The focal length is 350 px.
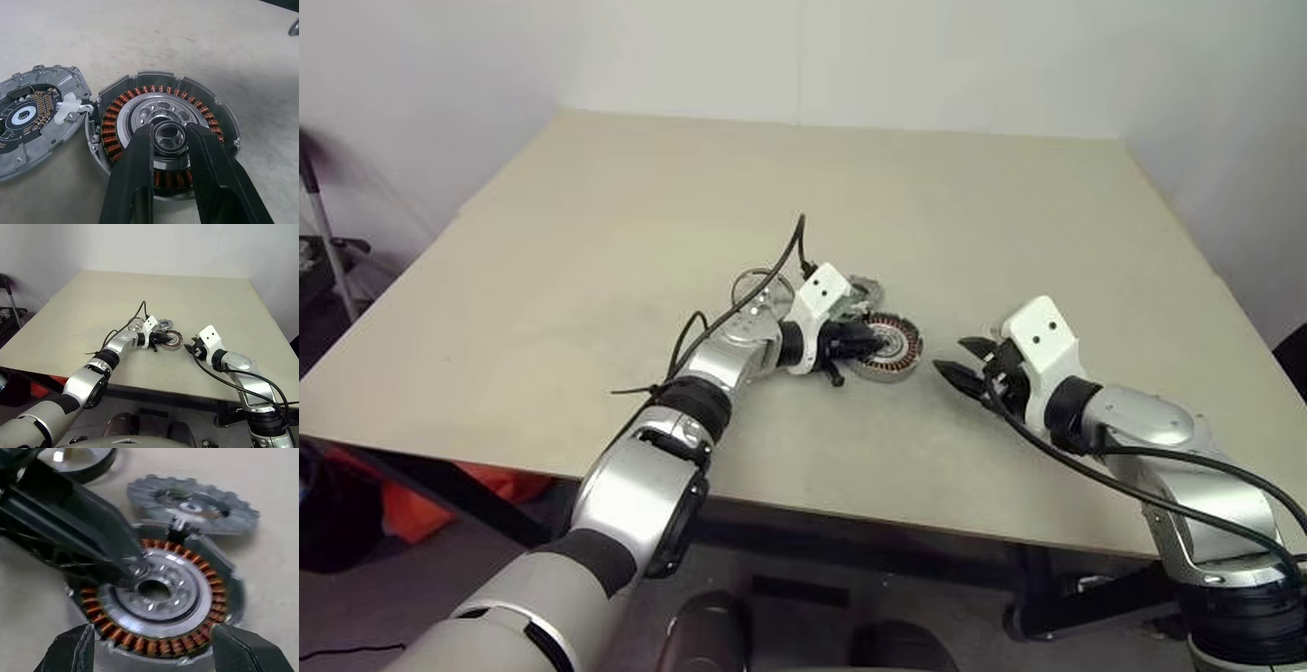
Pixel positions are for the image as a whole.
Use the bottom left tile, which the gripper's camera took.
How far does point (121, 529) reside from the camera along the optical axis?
7.38 inches

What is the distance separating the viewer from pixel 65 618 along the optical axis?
18.8 centimetres

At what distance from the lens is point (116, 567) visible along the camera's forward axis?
16.5 cm

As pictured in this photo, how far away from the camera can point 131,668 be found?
0.16 metres

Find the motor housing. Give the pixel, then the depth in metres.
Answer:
[157, 607], 0.176 metres

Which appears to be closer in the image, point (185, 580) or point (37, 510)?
point (37, 510)

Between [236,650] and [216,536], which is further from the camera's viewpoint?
[216,536]

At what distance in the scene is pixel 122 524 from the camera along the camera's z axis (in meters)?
0.19

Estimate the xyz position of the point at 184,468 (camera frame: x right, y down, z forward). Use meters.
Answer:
(0.029, -0.078, 0.317)

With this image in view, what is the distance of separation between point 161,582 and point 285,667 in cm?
11.9

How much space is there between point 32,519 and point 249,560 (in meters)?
0.15

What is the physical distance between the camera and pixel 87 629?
3.49 inches

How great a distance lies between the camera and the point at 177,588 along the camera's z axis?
0.19m

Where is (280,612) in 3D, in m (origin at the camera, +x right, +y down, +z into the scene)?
(0.079, 0.032, 0.219)

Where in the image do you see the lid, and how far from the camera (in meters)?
[190, 500], 0.269 meters

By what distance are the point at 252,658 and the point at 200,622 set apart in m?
0.10

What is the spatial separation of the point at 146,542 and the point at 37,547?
7.1 cm

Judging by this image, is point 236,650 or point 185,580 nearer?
point 236,650

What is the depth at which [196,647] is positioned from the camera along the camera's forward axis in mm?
168
